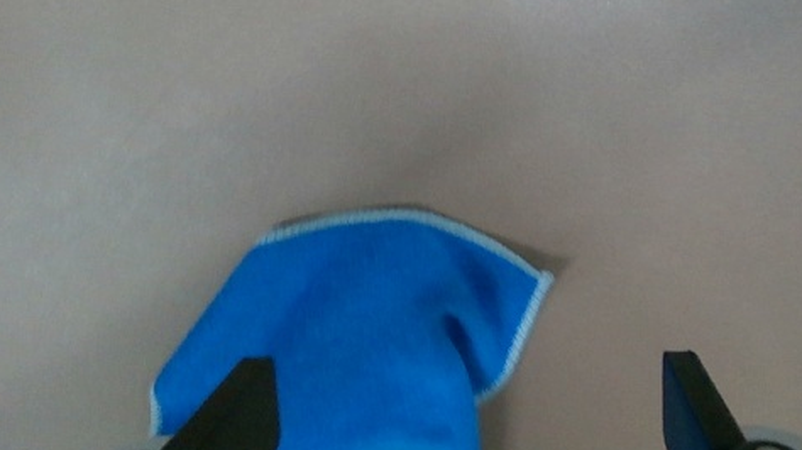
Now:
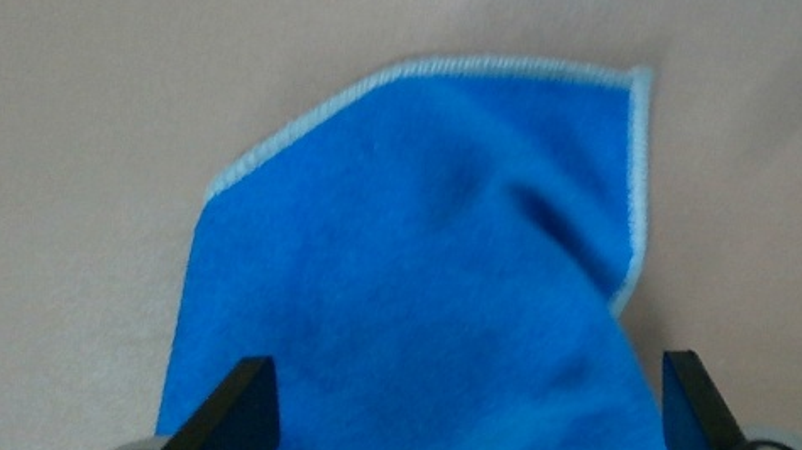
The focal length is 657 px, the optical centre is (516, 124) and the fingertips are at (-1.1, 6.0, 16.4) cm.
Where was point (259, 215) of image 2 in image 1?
[287, 264]
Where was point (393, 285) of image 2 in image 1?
[352, 340]
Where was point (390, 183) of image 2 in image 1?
[375, 282]
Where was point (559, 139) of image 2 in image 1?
[485, 288]
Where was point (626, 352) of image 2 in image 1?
[474, 431]
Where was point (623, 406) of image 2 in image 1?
out of view
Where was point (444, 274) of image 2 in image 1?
[385, 347]
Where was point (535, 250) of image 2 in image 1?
[444, 349]
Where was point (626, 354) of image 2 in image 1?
[474, 432]
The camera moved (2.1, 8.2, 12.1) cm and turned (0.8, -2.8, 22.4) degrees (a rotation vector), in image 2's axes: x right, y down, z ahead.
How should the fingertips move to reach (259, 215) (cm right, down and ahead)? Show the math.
In image 1: (287, 264)
Lens distortion: small
With the camera's turn undone = (287, 264) rotated by (-0.8, 2.8, -22.4) degrees = (392, 341)
Shift in x = 392 − 259 = 133 px
Pixels from centre = 392 − 516 = -124 px
Depth = (focal length × move right − pixels from centre × move ahead) / shift = (657 × 2.1 − (-124) × 12.1) / 133 = (1379.7 − (-1500.4)) / 133 = 2880.1 / 133 = 21.7 cm
Right of the camera = (x − centre x) × depth / focal length = (259 − 516) × 21.7 / 657 = -8.5 cm
Down from the camera = (y − centre y) × depth / focal length = (215 − 124) × 21.7 / 657 = 3.0 cm
From the fingertips = (right, down, depth) − fingertips = (-8.5, 3.0, 21.7) − (-1.1, 6.0, 16.4) = (-7.4, -3.0, 5.3) cm
If I closed now, would that point be between the fingertips? no
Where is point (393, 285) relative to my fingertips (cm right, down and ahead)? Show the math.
In image 1: (352, 340)
Lens distortion: small
With the camera's turn undone = (352, 340) rotated by (-0.8, 2.8, -22.4) degrees = (480, 388)
Shift in y = 388 − 285 = 103 px
Pixels from centre = 388 − 124 = 264 px
Depth = (focal length × move down − pixels from centre × move ahead) / shift = (657 × 8.2 − 264 × 12.1) / 103 = (5387.4 − 3194.4) / 103 = 2193 / 103 = 21.3 cm
Right of the camera = (x − centre x) × depth / focal length = (393 − 516) × 21.3 / 657 = -4.0 cm
Down from the camera = (y − centre y) × depth / focal length = (285 − 124) × 21.3 / 657 = 5.2 cm
From the fingertips = (right, down, depth) − fingertips = (-4.0, 5.2, 21.3) − (-1.1, 6.0, 16.4) = (-2.9, -0.8, 4.9) cm
If I closed now, would that point be between the fingertips? no
